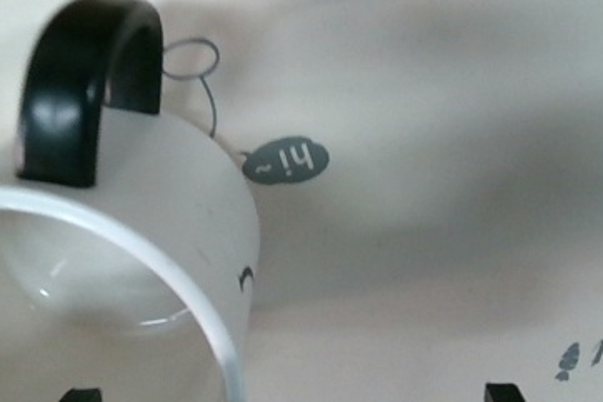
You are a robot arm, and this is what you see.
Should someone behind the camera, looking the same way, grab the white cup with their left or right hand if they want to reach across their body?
Right
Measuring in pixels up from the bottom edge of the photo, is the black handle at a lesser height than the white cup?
No
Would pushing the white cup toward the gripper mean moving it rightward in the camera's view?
Yes
